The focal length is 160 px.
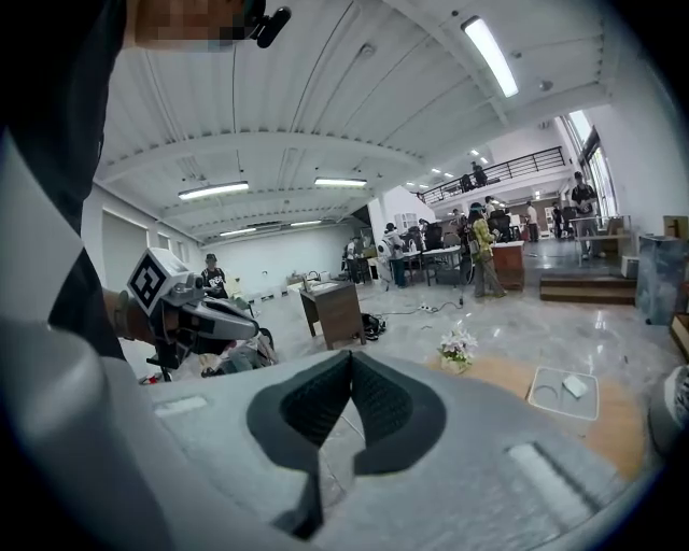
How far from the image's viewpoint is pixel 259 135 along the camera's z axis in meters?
1.60

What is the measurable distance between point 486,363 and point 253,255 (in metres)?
5.90

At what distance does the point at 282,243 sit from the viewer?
206.01 inches

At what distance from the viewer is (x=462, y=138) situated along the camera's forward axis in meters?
2.21

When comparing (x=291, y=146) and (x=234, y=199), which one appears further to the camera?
(x=234, y=199)

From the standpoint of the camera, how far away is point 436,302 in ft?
8.36

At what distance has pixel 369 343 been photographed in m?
1.87

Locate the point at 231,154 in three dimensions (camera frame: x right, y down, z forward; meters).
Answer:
(-1.722, -1.708, 1.813)

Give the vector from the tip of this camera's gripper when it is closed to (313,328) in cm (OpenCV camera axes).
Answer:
(-51.1, 84.1, 224.3)

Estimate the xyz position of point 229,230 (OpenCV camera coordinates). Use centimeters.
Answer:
(-371.4, -121.5, 440.2)

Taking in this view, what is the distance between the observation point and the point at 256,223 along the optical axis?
465.0 cm

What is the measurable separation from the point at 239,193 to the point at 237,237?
2221 millimetres

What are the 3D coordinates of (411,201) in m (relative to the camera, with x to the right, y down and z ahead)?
(2.217, -2.366, 5.253)

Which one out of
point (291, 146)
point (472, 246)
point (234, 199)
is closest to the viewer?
point (291, 146)

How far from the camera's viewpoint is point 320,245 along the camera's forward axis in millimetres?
5596

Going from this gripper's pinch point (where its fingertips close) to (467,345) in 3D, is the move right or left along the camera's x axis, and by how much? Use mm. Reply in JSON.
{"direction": "right", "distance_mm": 526}

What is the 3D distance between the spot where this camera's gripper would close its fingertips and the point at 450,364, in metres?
0.78

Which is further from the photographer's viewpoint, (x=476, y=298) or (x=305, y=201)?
(x=305, y=201)

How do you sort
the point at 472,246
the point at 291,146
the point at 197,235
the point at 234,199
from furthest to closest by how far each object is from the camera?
the point at 197,235 > the point at 234,199 > the point at 472,246 > the point at 291,146

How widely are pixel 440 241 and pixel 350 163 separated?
2809 millimetres

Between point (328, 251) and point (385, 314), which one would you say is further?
point (328, 251)

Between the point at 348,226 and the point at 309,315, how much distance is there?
4264 millimetres

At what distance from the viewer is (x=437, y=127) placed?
2005 mm

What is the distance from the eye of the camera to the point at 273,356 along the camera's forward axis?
171.5 centimetres

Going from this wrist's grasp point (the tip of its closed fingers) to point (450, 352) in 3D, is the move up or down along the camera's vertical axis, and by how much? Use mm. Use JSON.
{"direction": "down", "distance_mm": 327}

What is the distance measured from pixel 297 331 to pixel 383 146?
3657 millimetres

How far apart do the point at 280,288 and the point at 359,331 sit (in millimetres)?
4171
